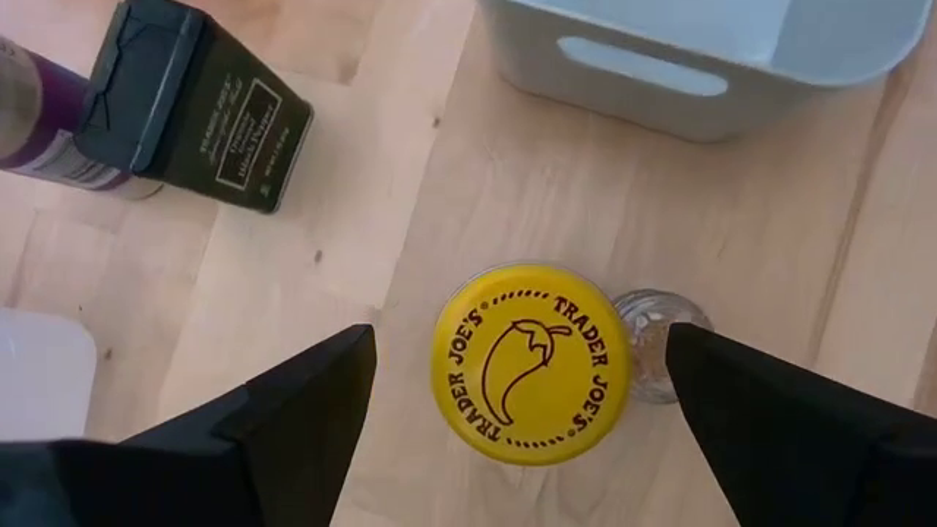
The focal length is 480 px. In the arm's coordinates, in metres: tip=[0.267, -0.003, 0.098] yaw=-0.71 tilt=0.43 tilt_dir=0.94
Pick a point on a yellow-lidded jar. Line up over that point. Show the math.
Yellow-lidded jar: at (530, 360)
Where the gripper would land: (516, 350)
Offset right in the image ≈ 0.003 m
Offset up in the image ≈ -0.002 m
Image right, in the arm's axes = (cos(yaw), sin(yaw)) = (cos(-0.71), sin(-0.71)) = (0.758, -0.652)
Image up, in the arm's axes = (-sin(yaw), cos(yaw)) = (0.652, 0.758)
Move = offset right × image right + offset up × image up = 0.003 × (0.758, -0.652) + (-0.002) × (0.652, 0.758) = (0.001, -0.003) m
Goal = tip + move = (0.267, -0.003) + (0.001, -0.003) = (0.268, -0.006) m
Length of the move = √(0.001² + (-0.003)²) = 0.003 m
Lined up already (within 0.02 m)? 0.003 < 0.02, so yes
